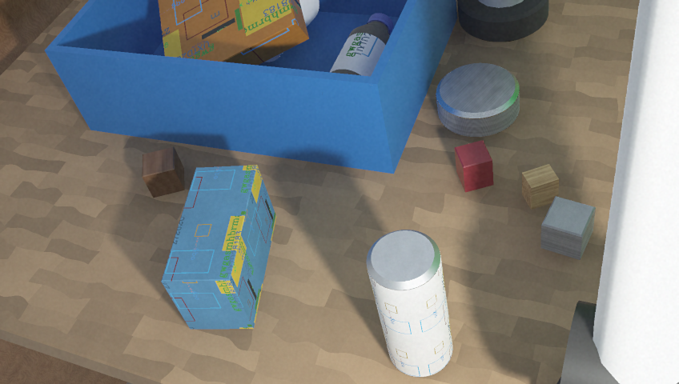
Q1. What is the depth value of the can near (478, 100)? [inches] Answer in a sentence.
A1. The can near (478, 100) sits about 30.6 inches away.

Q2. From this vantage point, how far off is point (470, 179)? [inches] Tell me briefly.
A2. Looks like 28.8 inches.

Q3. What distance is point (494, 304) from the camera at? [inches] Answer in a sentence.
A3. That's 25.9 inches.

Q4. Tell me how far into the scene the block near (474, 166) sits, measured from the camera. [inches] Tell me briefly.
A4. Looks like 28.3 inches.

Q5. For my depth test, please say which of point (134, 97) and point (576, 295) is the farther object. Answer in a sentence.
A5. Point (134, 97) is further away.

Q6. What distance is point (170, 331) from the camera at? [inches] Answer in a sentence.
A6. It's 27.5 inches away.

